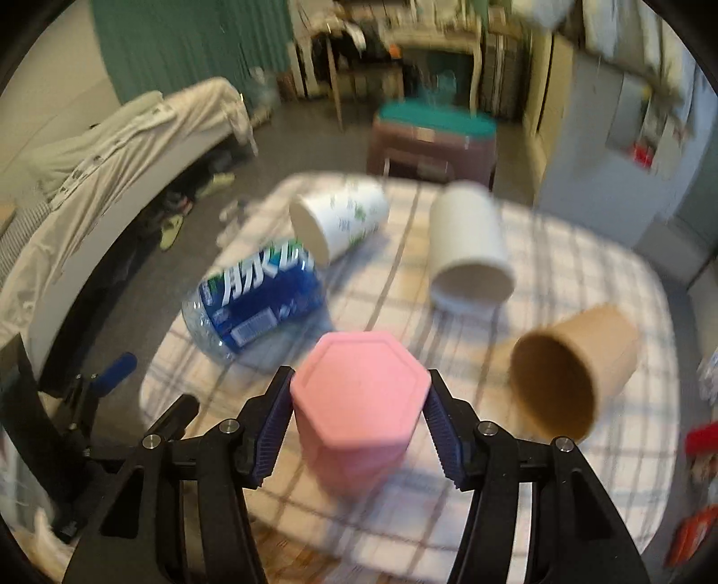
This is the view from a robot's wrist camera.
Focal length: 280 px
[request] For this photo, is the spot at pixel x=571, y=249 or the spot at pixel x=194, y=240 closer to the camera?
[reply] The spot at pixel x=571, y=249.
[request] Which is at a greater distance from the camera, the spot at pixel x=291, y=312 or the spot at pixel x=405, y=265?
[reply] The spot at pixel x=405, y=265.
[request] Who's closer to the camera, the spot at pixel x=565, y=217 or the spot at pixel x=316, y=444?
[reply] The spot at pixel x=316, y=444.
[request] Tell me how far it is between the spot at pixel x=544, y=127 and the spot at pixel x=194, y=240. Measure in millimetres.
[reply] 2011 mm.
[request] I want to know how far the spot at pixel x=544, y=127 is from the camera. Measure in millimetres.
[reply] 1109 mm.
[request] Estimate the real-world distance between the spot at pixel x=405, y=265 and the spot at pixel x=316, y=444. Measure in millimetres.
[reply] 204 mm.
